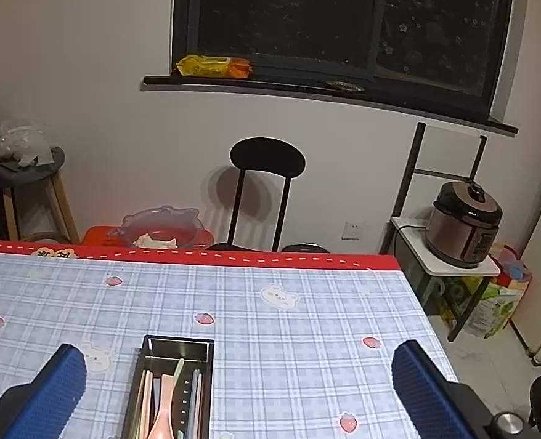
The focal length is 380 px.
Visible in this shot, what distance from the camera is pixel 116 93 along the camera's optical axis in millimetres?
1222

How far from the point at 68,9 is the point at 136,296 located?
1.078m

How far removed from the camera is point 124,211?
1451mm

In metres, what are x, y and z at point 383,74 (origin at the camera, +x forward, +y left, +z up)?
(1.453, -0.479, 0.605)

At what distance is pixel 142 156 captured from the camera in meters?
1.353

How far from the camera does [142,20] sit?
3.642 feet

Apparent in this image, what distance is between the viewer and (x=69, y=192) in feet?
4.471

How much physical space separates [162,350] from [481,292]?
1442 millimetres

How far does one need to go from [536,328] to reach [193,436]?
1.843m

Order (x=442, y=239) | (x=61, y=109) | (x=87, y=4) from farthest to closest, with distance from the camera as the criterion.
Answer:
(x=442, y=239) > (x=61, y=109) > (x=87, y=4)

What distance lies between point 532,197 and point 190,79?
5.842ft

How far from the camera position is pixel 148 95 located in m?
1.245

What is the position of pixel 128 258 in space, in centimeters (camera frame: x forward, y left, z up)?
(68.0, 26.8, -7.4)

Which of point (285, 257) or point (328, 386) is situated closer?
point (328, 386)

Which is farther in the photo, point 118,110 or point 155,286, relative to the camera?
point 118,110

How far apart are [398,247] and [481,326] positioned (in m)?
0.627

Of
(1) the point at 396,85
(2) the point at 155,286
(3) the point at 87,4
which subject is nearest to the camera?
(2) the point at 155,286

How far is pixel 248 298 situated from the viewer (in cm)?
63.6

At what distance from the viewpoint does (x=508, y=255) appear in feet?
5.657

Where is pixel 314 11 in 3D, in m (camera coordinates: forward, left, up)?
(1.275, -0.181, 0.786)

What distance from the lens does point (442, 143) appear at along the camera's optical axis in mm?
1479

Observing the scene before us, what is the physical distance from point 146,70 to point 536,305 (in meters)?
2.038

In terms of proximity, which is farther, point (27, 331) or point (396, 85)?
point (396, 85)
